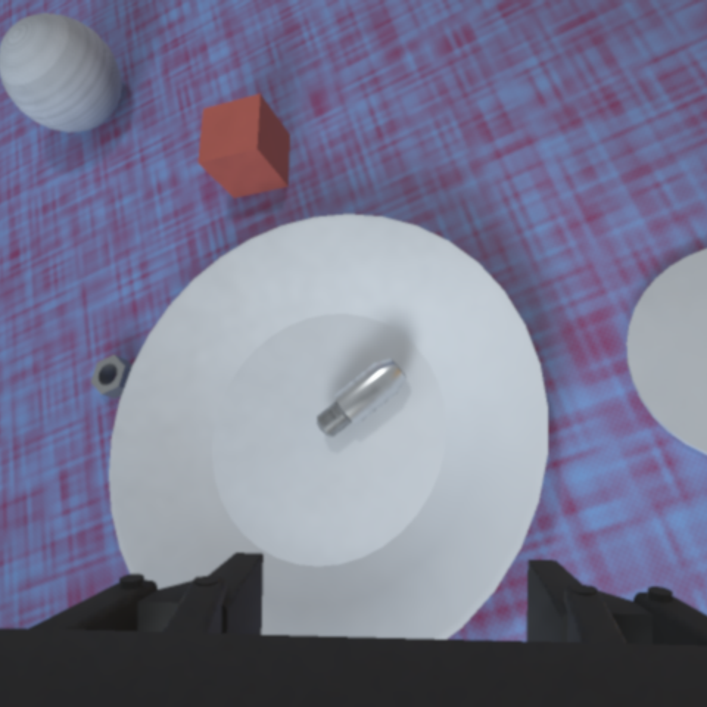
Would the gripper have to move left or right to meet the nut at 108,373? left
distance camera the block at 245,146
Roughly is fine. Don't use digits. thirty-one centimetres
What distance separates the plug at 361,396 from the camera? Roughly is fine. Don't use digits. twenty-six centimetres
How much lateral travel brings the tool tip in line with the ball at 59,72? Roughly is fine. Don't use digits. left nineteen centimetres
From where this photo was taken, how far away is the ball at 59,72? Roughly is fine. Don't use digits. thirty-four centimetres
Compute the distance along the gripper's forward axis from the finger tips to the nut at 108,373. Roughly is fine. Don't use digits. eighteen centimetres
